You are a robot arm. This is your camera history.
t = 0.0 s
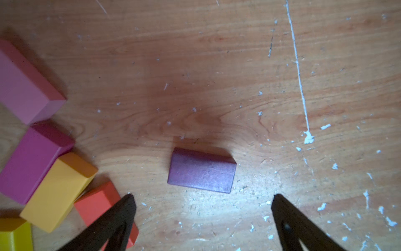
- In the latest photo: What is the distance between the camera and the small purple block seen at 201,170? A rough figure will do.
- 0.13 meters
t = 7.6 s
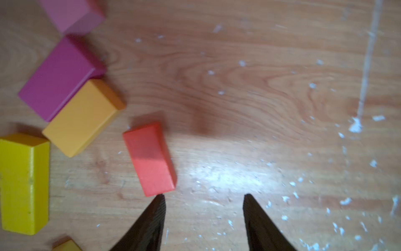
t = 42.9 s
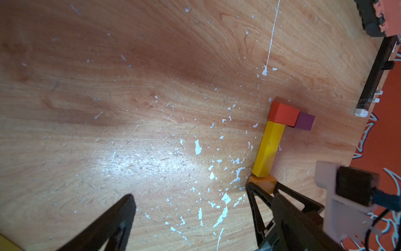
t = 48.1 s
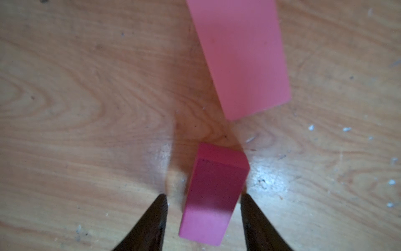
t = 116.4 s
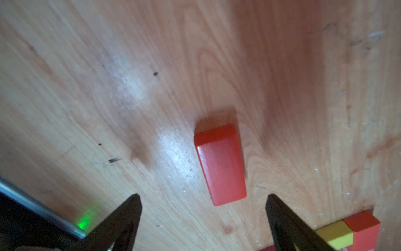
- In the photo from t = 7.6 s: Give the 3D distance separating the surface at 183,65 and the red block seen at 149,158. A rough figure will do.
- 0.08 meters
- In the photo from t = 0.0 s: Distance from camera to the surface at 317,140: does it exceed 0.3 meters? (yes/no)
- No
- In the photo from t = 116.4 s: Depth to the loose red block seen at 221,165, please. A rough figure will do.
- 0.10 meters
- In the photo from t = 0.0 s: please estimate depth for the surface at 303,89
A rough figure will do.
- 0.14 meters
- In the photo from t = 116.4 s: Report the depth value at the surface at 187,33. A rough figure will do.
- 0.08 meters
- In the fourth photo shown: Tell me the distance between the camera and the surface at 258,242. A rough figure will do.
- 0.07 meters
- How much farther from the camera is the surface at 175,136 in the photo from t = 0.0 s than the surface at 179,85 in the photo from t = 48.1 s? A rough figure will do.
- 0.06 meters
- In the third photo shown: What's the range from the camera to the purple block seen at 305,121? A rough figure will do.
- 0.26 meters
